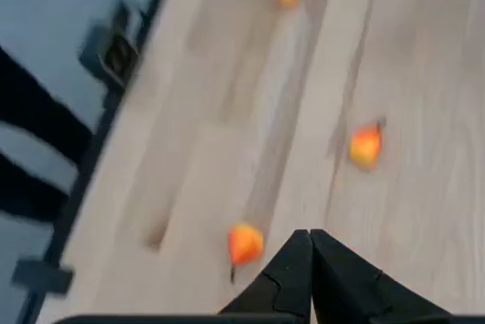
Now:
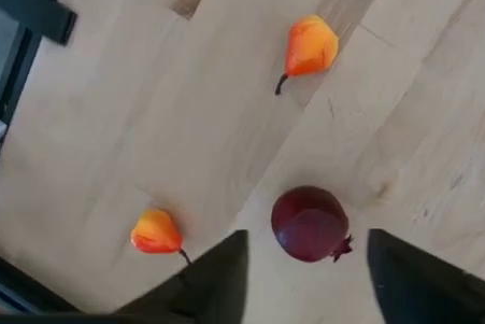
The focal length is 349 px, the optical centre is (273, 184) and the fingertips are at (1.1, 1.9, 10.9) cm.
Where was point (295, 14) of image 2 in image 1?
[228, 222]
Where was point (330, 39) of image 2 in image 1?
[256, 234]
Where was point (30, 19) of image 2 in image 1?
[38, 285]
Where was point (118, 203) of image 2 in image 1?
out of view
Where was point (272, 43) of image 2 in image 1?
[219, 248]
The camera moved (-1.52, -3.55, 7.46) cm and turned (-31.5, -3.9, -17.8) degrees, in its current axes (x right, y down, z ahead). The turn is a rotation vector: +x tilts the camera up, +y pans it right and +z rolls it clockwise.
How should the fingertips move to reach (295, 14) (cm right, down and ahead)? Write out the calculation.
In image 1: (228, 222)
Lens distortion: small
Without the rotation = (228, 222) rotated by (31.5, 3.9, 17.8) degrees = (271, 9)
Parallax in x = 271 - 295 = -24 px
Pixels from centre = 271 - 273 = -2 px
Depth = (focal length * move right - pixels from centre * move ahead) / parallax = (349 * (-1.52) - (-2) * 7.46) / (-24) = (-530.48 - (-14.92)) / (-24) = -515.56 / (-24) = 21.5 cm
Right of the camera = (x - centre x) * depth / focal length = (295 - 273) * 21.5 / 349 = 1.4 cm
Down from the camera = (y - centre y) * depth / focal length = (14 - 184) * 21.5 / 349 = -10.5 cm
Offset = (right, down, depth) - fingertips = (1.4, -10.5, 21.5) - (1.1, 1.9, 10.9) = (0.3, -12.4, 10.6) cm
Between the fingers? no
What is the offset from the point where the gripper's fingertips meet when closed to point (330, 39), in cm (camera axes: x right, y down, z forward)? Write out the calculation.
In image 1: (256, 234)
Lens distortion: small
Without the rotation = (256, 234) rotated by (31.5, 3.9, 17.8) degrees = (296, 32)
Parallax in x = 296 - 330 = -34 px
Pixels from centre = 296 - 273 = 23 px
Depth = (focal length * move right - pixels from centre * move ahead) / parallax = (349 * (-1.52) - 23 * 7.46) / (-34) = (-530.48 - 171.58) / (-34) = -702.06 / (-34) = 20.6 cm
Right of the camera = (x - centre x) * depth / focal length = (330 - 273) * 20.6 / 349 = 3.4 cm
Down from the camera = (y - centre y) * depth / focal length = (39 - 184) * 20.6 / 349 = -8.6 cm
Offset = (right, down, depth) - fingertips = (3.4, -8.6, 20.6) - (1.1, 1.9, 10.9) = (2.3, -10.5, 9.7) cm
Between the fingers? no
